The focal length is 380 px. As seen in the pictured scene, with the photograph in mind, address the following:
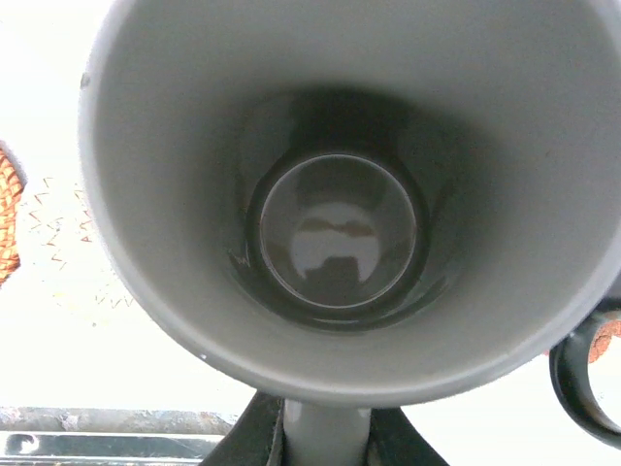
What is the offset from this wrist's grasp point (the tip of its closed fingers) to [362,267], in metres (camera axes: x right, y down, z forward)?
(0.015, -0.023, 0.040)

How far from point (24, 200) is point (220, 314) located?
18.0 cm

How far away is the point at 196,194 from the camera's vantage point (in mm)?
85

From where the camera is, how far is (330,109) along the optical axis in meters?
0.11

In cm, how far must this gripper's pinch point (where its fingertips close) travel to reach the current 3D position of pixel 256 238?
5.6

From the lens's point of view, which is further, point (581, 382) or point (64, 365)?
point (64, 365)

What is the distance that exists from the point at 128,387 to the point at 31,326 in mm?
58

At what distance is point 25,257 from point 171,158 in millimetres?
161

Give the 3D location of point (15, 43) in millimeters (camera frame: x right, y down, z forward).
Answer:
(-162, -103, 204)

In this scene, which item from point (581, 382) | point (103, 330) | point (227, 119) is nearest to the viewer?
point (227, 119)

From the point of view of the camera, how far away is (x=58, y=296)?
18.1 centimetres

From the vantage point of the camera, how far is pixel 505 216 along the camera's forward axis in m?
0.08

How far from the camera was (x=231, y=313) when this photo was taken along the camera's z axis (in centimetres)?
6.8

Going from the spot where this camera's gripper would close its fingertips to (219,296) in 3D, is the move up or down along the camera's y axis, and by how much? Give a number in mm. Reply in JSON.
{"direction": "up", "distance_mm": 23}

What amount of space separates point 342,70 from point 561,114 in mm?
49

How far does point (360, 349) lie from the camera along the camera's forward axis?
73 mm

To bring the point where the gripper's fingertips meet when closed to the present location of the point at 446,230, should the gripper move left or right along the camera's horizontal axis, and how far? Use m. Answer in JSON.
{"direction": "right", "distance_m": 0.037}

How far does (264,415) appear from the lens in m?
0.06

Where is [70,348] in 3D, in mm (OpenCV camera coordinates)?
(-121, 57, 187)

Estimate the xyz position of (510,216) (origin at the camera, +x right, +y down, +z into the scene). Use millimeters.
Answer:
(39, -4, 76)

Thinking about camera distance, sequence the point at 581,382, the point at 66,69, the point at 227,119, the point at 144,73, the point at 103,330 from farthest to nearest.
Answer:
the point at 66,69 > the point at 103,330 > the point at 581,382 > the point at 227,119 > the point at 144,73

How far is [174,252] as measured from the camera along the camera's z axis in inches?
2.56

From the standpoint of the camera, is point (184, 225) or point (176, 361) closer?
point (184, 225)

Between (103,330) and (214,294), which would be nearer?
(214,294)

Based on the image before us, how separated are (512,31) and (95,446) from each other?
21.8cm

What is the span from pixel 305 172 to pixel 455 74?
2.78 inches

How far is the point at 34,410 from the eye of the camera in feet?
0.60
